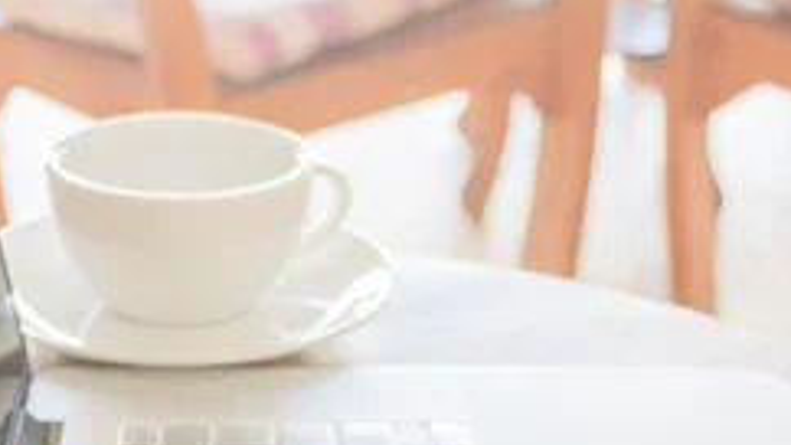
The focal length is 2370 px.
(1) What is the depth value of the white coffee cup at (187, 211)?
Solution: 823 millimeters
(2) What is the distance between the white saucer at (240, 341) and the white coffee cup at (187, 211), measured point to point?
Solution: 57 millimeters
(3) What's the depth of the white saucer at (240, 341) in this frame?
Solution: 854 millimeters
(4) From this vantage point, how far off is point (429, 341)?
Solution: 891 millimeters
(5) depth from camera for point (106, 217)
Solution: 831 millimeters
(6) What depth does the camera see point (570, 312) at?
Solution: 915 millimeters
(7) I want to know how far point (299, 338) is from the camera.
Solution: 855 millimeters
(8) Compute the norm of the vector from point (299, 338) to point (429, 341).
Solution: 60 millimeters
